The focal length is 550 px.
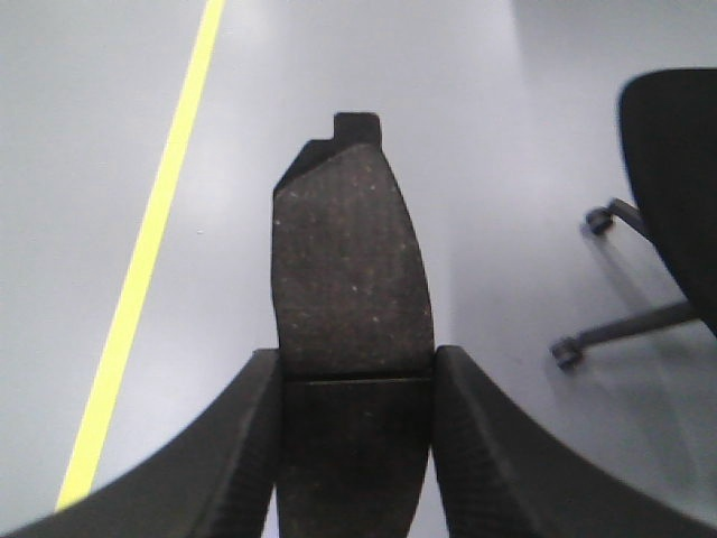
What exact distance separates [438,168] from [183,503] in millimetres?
1453

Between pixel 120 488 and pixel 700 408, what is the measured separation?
130.6cm

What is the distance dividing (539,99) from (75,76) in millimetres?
1389

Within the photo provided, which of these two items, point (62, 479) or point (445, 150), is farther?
point (445, 150)

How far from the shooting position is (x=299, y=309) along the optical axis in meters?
0.115

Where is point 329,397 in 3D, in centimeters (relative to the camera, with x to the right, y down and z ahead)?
(-0.6, 3.0, 11.5)

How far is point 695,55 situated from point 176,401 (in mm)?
1764

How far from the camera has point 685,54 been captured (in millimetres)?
1716

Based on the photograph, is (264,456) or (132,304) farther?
(132,304)

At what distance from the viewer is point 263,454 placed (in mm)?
96

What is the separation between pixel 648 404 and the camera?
1.133 meters

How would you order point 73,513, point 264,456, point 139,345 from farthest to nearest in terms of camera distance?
point 139,345
point 264,456
point 73,513

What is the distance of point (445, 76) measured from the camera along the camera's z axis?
1.673m

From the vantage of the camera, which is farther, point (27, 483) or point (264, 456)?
point (27, 483)

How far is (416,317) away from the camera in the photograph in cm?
11.7

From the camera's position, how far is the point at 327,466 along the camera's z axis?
0.388ft

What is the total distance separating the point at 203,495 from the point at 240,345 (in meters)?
1.179

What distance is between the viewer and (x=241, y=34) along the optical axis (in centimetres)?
179.0

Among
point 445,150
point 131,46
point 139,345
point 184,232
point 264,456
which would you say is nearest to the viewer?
point 264,456

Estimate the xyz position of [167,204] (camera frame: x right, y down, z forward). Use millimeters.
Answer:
(-489, -119, 1434)

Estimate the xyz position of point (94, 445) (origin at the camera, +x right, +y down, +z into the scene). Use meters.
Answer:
(-0.517, 0.384, 1.103)

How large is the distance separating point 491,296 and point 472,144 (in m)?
0.472

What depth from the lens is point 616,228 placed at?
136.7 cm
